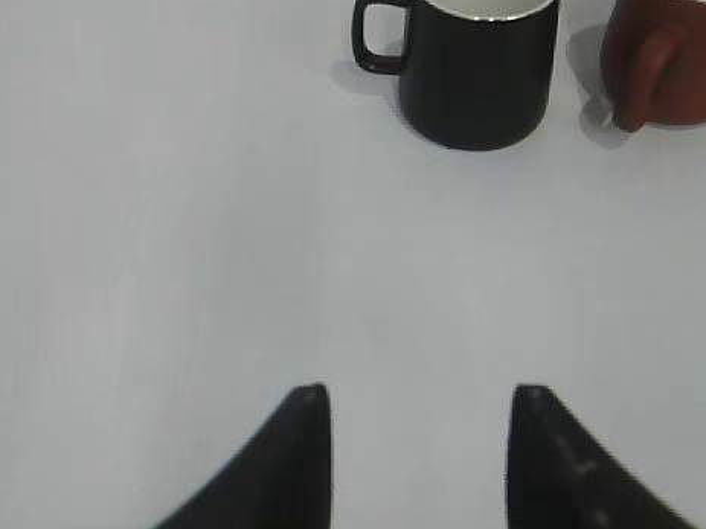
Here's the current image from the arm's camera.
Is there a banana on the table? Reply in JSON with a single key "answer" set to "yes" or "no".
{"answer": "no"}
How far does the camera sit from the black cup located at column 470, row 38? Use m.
0.378
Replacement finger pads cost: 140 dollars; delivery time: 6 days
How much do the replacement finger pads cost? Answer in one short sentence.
The replacement finger pads cost 140 dollars.
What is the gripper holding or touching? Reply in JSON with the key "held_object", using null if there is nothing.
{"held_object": null}
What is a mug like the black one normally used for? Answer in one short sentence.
It is normally used for drinking hot drinks such as coffee or tea.
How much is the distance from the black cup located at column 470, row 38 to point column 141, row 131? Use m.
0.195
